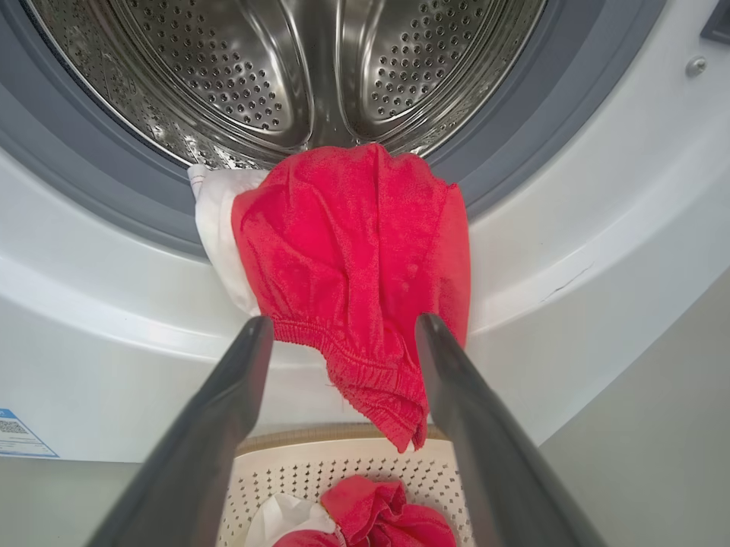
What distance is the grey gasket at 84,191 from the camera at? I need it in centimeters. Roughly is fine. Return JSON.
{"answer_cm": 19}
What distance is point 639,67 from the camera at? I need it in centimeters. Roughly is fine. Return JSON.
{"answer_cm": 16}
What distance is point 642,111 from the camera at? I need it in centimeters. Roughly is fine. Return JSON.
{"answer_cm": 18}
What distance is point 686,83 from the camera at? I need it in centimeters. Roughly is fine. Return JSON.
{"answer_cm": 17}
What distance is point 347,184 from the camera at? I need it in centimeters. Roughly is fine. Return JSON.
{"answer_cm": 19}
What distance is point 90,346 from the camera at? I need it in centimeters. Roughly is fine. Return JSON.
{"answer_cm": 24}
